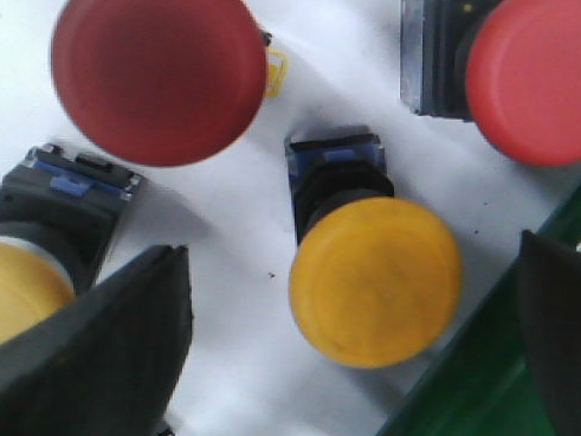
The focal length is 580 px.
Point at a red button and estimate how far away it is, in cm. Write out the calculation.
Location: (159, 53)
Edges: (52, 62), (265, 62)
Size in pixels = 265 − 52 = 213 px
Actual size ≈ 3.7 cm
Depth = focal length × actual size ÷ size in pixels = 580 × 3.7 ÷ 213 = 10.1 cm
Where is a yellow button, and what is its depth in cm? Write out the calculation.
Location: (374, 280)
Edges: (290, 283), (460, 283)
Size in pixels = 460 − 290 = 170 px
Actual size ≈ 3.7 cm
Depth = focal length × actual size ÷ size in pixels = 580 × 3.7 ÷ 170 = 12.6 cm
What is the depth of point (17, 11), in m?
0.17
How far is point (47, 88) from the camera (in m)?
0.17
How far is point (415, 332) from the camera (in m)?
0.13
